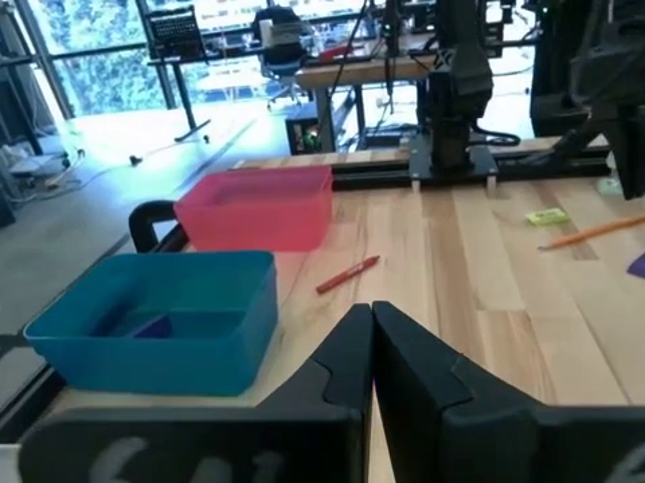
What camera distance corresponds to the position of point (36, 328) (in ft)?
1.149

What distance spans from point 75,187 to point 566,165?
138.13 inches

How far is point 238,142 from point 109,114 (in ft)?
5.302

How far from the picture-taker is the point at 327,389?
0.204 feet

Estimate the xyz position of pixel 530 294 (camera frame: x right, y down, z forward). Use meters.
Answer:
(0.194, 0.050, 0.403)

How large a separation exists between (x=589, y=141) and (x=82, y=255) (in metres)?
2.386

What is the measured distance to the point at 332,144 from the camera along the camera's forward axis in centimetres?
205.0

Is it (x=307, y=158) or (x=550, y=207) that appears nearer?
(x=550, y=207)

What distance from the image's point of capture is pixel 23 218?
2.924m

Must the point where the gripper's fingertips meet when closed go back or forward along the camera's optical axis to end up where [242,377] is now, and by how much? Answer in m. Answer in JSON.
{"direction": "forward", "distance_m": 0.228}

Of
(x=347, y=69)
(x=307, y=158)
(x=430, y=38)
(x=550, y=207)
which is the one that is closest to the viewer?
(x=550, y=207)

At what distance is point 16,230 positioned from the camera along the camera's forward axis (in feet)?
9.036

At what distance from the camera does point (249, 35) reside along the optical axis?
3.584 meters

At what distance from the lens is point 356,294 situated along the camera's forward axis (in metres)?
0.441

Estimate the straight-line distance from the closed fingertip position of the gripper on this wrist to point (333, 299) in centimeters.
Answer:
33.0

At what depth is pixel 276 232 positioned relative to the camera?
52.7 cm

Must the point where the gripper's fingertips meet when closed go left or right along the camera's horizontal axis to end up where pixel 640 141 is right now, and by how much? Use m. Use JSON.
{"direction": "right", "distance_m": 0.254}

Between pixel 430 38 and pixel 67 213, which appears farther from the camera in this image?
pixel 67 213

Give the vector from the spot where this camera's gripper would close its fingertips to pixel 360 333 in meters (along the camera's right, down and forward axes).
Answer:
(-0.004, -0.002, -0.024)

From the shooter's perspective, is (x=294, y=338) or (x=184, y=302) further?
(x=184, y=302)

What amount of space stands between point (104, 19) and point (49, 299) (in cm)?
296.9

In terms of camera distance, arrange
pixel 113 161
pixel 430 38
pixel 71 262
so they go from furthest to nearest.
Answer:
1. pixel 113 161
2. pixel 71 262
3. pixel 430 38

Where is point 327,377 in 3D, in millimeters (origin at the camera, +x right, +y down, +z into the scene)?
(1, 21, 66)

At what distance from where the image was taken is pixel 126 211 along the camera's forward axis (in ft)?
9.108

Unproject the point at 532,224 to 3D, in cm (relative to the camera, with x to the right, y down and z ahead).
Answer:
(24.9, -2.0, 51.1)

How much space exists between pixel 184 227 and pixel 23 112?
12.913ft

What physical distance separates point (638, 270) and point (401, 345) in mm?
438
